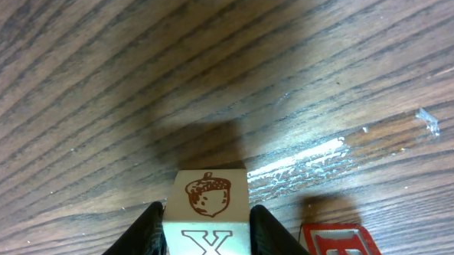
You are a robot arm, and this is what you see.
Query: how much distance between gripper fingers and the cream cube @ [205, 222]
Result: roughly 1.0 centimetres
